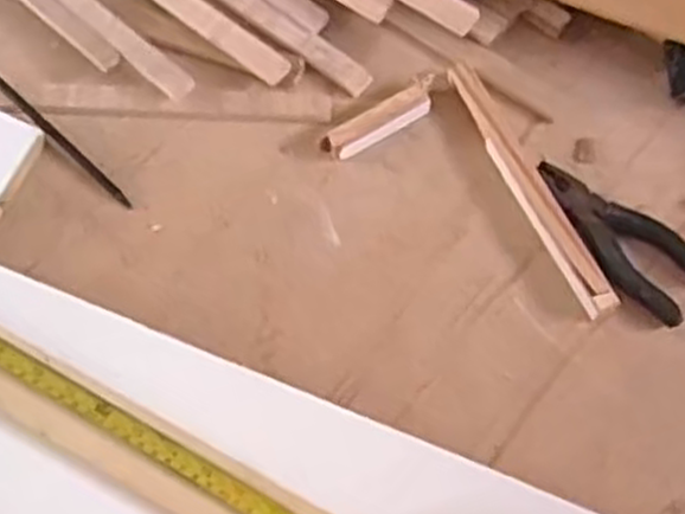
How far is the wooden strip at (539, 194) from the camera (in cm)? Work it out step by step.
Endpoints: (453, 66), (606, 311)
Real size ≈ 21.0 cm
Size in pixels = sqrt((606 - 453)^2 + (311 - 66)^2) = 289 px
Focal length ≈ 950 px
Depth = focal length * real size / size in pixels = 950 * 21.0 / 289 = 69.0 cm
